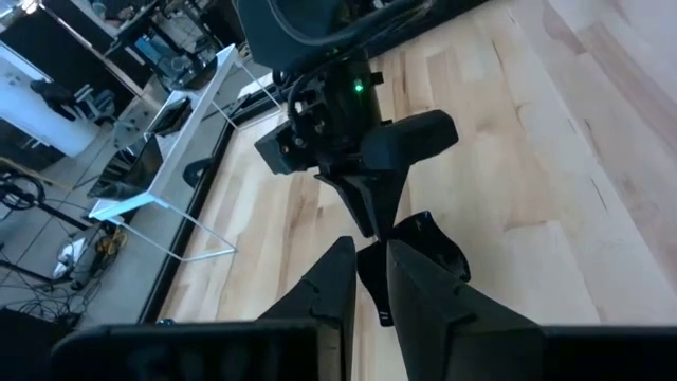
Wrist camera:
what is distance of pixel (285, 262) to the camera
43.5 centimetres
How far does the camera sit from pixel (57, 159)?
457.2 centimetres
depth check: pixel (402, 125) vs pixel (637, 212), which is farther
pixel (637, 212)
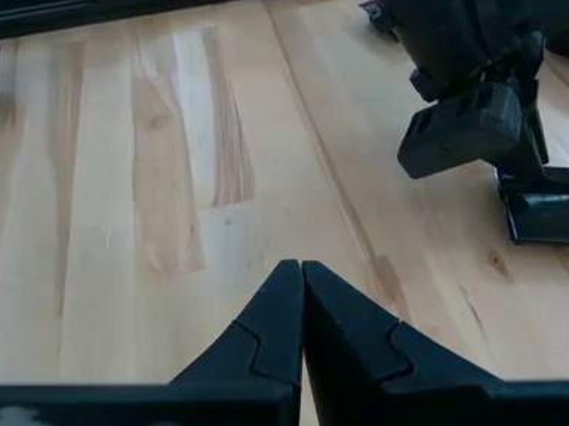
what is distance of pixel (388, 373) to the camera
6.1 centimetres
How far does the camera sit from pixel (464, 303)?
27.7 centimetres
depth check: pixel (380, 144) vs pixel (451, 265), which is farther
pixel (380, 144)
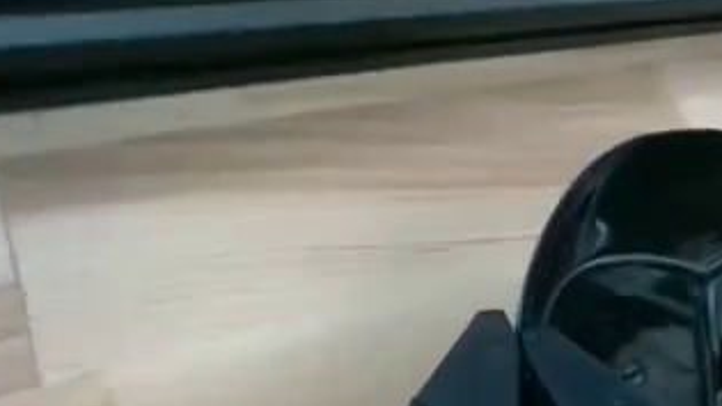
what is distance of pixel (175, 168) to the camera
15.2 centimetres
How far does the camera sit from pixel (684, 313)?
12.2 centimetres
